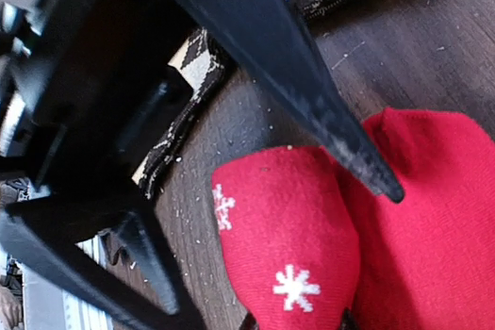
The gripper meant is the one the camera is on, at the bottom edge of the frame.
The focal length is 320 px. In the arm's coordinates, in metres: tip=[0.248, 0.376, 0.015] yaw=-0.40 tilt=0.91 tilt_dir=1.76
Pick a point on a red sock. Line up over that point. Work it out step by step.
Red sock: pixel (442, 209)
Going straight down, the gripper lands at: (324, 314)
Offset right in the picture ≈ 0.045 m
Offset up in the picture ≈ 0.032 m
Picture right, in the arm's axes = (cos(yaw), sin(yaw)) = (cos(-0.40), sin(-0.40)) = (0.921, -0.389)
Picture up, in the arm's axes = (-sin(yaw), cos(yaw)) = (0.389, 0.921)
Move = offset right * picture right + offset up * picture up = 0.045 * (0.921, -0.389) + 0.032 * (0.389, 0.921) = (0.054, 0.012) m
Goal = tip + move = (0.248, 0.376) + (0.054, 0.012) = (0.302, 0.388) m
Length of the move = sqrt(0.054^2 + 0.012^2) = 0.055 m
Lined up before the move (within 0.02 m)? 0.055 >= 0.02, so no
